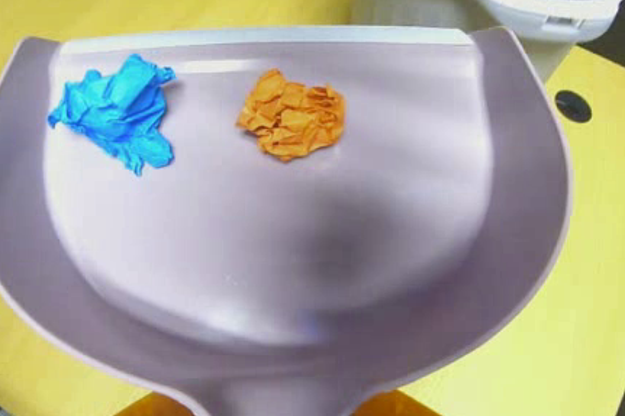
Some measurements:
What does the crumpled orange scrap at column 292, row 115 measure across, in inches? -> ~1.5 inches
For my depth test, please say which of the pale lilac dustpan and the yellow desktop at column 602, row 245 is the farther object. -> the yellow desktop
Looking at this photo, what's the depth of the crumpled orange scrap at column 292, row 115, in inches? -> ~6.5 inches
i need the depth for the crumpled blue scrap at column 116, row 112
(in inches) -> ~6.4 inches
